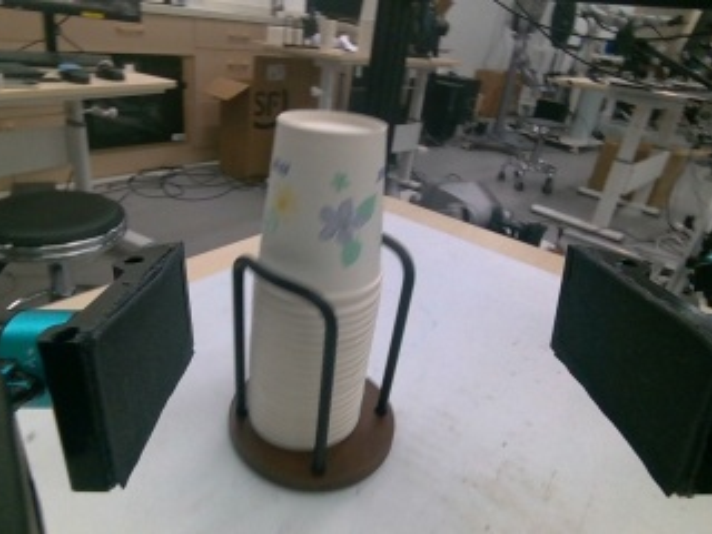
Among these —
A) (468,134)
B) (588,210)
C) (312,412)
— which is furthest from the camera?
(468,134)

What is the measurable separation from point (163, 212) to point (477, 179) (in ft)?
6.836

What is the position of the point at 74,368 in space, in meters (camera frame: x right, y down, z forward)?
(-0.039, 0.014, 0.064)

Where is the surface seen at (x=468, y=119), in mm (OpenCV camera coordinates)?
(1075, -1427, 4713)

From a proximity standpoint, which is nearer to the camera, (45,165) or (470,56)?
(45,165)

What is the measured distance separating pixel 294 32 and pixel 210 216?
0.969m

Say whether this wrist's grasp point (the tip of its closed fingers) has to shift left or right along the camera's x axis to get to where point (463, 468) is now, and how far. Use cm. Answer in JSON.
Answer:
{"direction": "right", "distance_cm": 6.4}

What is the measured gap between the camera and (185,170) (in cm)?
271.3

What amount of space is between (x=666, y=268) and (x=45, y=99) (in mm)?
2440

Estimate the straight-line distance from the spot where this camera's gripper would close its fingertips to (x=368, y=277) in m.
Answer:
0.135

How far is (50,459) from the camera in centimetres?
26.7

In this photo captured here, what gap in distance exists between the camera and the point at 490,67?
4.955m

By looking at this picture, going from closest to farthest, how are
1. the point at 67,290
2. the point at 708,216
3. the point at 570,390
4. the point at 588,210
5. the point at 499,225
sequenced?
the point at 570,390, the point at 67,290, the point at 708,216, the point at 499,225, the point at 588,210

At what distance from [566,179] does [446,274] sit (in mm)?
3525

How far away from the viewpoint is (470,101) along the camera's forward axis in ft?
15.150

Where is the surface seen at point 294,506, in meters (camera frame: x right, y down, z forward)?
(-0.034, 0.133, 0.266)

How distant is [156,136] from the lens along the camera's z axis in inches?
101.18

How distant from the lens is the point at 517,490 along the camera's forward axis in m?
0.298

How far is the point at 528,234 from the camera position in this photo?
6.582 ft

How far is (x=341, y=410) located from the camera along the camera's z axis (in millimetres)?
284

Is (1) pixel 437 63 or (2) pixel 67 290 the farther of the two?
(1) pixel 437 63

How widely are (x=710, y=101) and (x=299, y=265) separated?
1.506 meters

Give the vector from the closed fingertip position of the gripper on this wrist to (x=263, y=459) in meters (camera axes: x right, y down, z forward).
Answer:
(-0.057, 0.105, 0.164)

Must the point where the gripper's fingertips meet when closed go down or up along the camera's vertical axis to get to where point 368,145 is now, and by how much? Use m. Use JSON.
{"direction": "up", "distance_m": 0.063}

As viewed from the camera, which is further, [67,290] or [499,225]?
[499,225]

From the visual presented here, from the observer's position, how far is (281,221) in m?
0.232

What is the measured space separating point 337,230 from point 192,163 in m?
2.787
